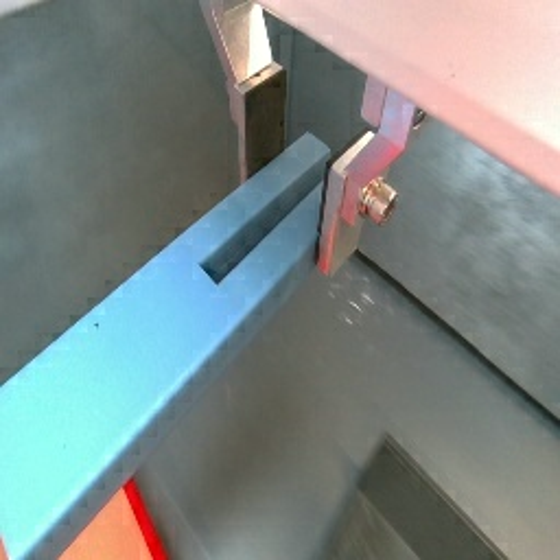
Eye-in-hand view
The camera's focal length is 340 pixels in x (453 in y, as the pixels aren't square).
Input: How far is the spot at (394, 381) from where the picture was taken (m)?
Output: Roughly 0.309 meters from the viewpoint.
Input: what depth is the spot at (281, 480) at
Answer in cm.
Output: 26.9 centimeters.
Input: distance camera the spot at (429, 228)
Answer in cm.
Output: It's roughly 33.2 centimeters from the lens.
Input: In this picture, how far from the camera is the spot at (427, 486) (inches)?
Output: The spot at (427, 486) sits about 9.3 inches away.
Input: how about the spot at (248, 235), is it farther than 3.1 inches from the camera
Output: Yep
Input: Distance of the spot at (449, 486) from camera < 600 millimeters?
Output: Yep
